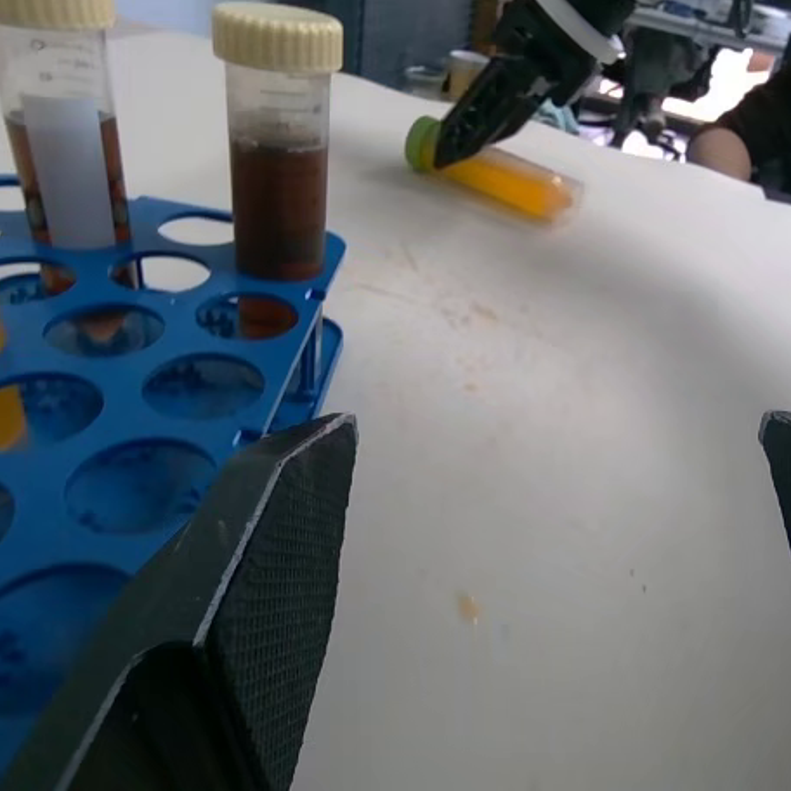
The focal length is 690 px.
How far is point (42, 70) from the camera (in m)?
0.186
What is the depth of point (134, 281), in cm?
22.3
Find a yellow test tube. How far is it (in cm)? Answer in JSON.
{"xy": [528, 188], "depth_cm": 42.6}
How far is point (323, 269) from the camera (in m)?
0.230
